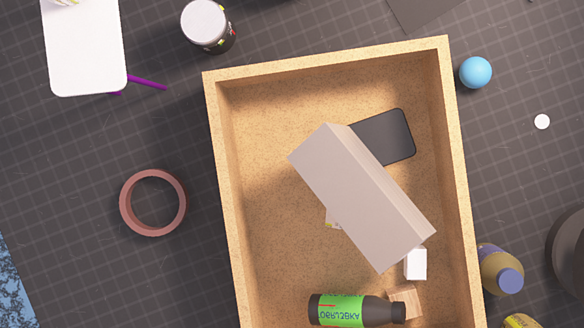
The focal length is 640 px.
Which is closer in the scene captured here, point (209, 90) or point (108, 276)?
point (209, 90)

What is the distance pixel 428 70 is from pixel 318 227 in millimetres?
263

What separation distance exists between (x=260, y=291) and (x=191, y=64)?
33.6 cm

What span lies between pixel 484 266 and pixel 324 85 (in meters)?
0.322

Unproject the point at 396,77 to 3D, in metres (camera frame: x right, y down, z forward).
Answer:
(0.145, -0.120, 0.887)

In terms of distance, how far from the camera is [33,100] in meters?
0.909

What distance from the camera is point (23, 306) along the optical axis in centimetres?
173.3

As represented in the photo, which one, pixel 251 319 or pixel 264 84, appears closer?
pixel 251 319

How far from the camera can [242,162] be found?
2.955 ft

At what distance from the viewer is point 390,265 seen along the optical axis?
700 millimetres

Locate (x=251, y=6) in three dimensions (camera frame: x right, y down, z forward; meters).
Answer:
(-0.056, -0.220, 0.892)

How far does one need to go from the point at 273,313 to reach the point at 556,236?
15.86 inches

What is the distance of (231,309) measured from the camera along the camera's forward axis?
915 millimetres

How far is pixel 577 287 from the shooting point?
2.620 ft

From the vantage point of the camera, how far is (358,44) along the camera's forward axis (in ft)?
2.918

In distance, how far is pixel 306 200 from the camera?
0.900 meters
